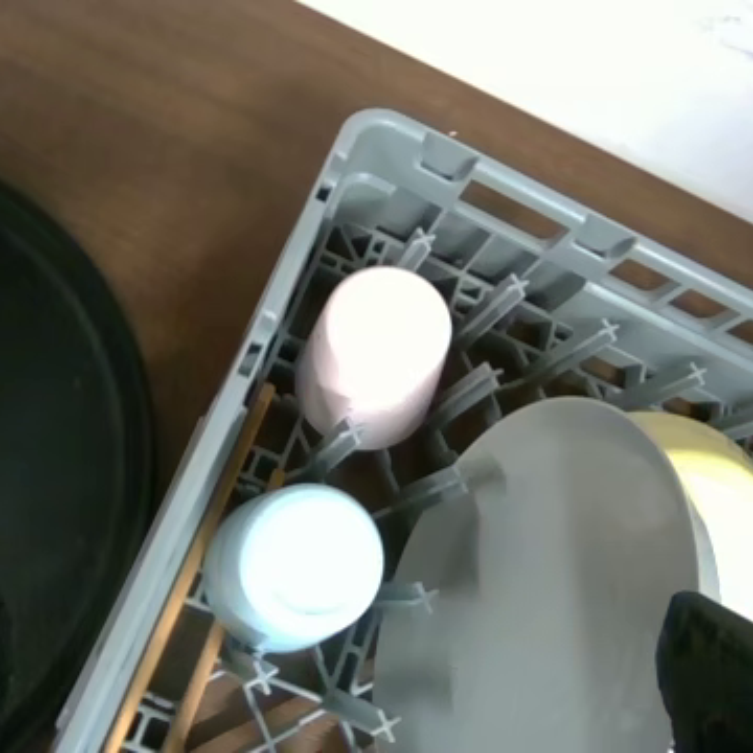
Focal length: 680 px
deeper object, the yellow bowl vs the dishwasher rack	the dishwasher rack
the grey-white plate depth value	277 mm
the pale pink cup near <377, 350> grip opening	62 mm
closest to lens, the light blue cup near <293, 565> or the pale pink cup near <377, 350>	the light blue cup
